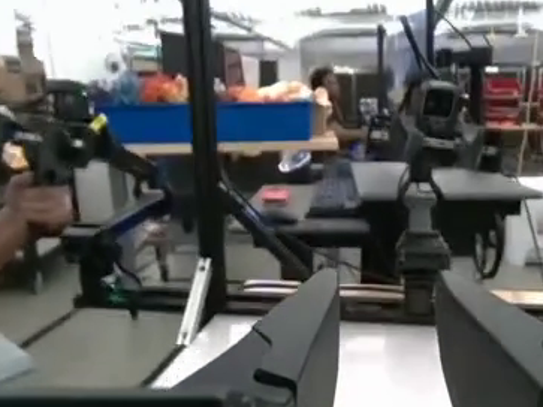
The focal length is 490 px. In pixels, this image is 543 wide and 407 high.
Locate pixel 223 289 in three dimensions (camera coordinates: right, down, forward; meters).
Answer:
(-0.085, 0.160, 0.908)

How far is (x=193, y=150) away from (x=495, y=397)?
30.69 inches

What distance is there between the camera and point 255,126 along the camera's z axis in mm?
2488

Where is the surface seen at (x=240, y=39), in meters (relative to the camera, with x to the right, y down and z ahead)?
(-0.274, -1.524, 4.567)

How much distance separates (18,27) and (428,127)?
436.8 centimetres

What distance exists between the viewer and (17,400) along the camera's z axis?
0.124ft

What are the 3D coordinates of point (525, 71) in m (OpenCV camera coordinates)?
(2.473, -1.293, 4.387)

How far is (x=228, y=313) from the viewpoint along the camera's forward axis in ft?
3.039

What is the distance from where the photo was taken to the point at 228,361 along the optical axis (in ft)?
0.216

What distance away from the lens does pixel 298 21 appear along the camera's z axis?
4274mm

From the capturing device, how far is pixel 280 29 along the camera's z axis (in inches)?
169.81

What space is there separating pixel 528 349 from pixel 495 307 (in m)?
0.014

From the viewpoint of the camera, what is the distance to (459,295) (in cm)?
9.2

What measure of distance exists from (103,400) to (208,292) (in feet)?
2.891

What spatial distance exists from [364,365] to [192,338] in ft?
0.972

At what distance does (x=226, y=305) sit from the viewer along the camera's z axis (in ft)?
3.042

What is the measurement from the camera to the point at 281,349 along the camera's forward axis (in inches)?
2.79
